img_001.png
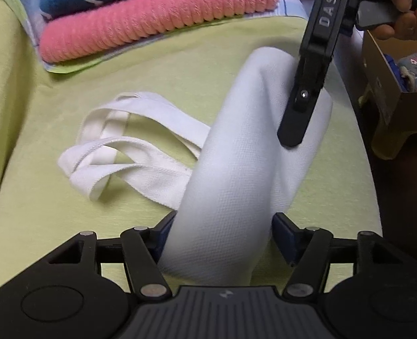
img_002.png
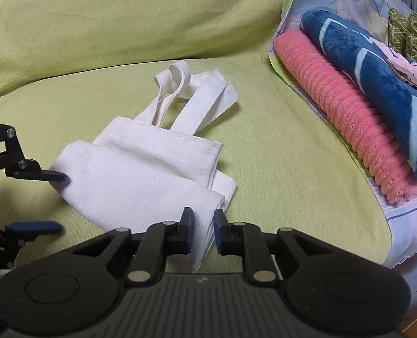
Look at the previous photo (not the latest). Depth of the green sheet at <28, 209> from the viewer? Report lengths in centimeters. Around 28.4 cm
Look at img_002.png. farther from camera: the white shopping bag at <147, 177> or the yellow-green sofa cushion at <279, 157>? The yellow-green sofa cushion
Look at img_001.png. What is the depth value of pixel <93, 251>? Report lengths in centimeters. Around 8.1 cm
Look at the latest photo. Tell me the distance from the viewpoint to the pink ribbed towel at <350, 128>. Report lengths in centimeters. Around 27.0 cm
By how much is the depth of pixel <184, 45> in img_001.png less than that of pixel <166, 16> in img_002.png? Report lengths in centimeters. 6.4 cm
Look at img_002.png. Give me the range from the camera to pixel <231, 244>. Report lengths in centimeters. Around 9.7 cm
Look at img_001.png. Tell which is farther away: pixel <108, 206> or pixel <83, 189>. Pixel <108, 206>
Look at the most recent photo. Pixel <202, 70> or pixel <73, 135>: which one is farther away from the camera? Pixel <202, 70>
